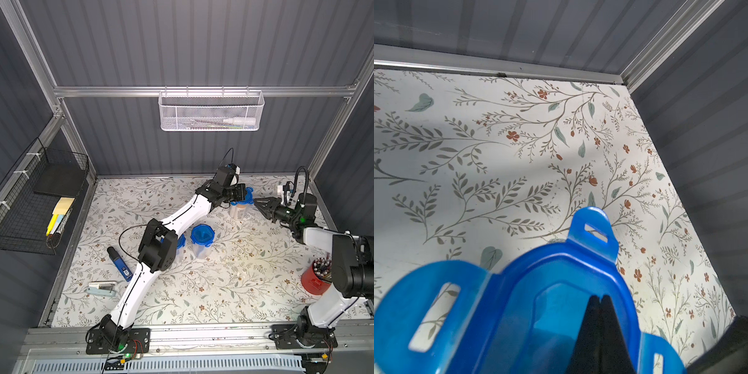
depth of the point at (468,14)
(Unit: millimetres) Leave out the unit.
265
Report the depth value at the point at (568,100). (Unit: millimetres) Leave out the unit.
351
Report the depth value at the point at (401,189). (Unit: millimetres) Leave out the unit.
210
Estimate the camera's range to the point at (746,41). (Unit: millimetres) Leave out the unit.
314
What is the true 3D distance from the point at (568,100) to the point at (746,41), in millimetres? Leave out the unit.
328
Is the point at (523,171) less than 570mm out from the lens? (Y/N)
Y
